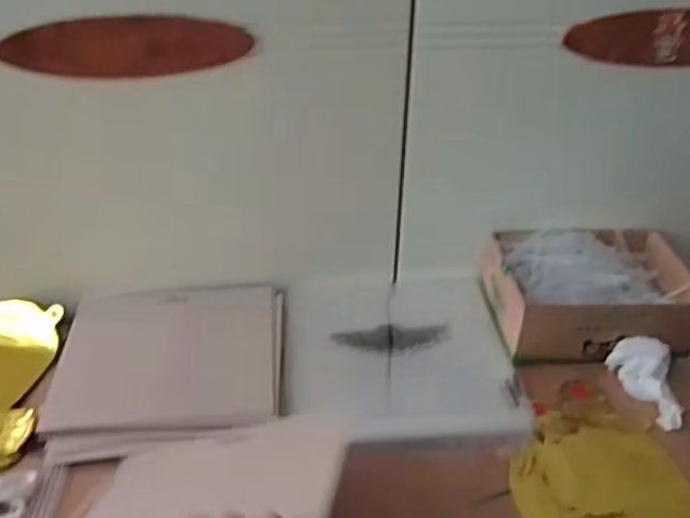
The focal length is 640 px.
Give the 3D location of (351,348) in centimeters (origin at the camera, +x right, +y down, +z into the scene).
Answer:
(0.7, 8.7, 62.2)

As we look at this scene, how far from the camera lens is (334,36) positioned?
0.72 metres

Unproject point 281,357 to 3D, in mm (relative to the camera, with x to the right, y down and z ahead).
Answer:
(-60, 93, 606)

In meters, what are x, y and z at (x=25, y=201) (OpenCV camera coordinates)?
(-0.303, -0.055, 0.617)

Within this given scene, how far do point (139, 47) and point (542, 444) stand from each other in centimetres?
46.7

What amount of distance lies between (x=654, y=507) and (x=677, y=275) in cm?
26.1

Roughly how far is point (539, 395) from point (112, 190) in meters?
0.47

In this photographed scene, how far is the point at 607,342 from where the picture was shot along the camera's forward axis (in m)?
0.60

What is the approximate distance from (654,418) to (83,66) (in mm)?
569

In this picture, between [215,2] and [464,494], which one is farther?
[215,2]

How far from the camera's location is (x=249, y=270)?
0.73m

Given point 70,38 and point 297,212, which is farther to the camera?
point 297,212

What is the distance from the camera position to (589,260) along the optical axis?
631 mm

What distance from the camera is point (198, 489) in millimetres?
487

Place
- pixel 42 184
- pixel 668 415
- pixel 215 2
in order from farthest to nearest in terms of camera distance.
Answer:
1. pixel 215 2
2. pixel 42 184
3. pixel 668 415

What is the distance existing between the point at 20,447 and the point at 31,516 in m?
0.06

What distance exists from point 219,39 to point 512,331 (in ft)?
1.22

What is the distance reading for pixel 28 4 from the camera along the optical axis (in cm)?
57.8

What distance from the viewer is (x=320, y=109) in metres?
0.72

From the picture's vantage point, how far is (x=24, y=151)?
602 millimetres

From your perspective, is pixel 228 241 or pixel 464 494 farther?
pixel 228 241

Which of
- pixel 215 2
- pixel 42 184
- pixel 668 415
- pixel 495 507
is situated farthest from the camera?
pixel 215 2

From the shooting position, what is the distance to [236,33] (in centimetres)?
52.4
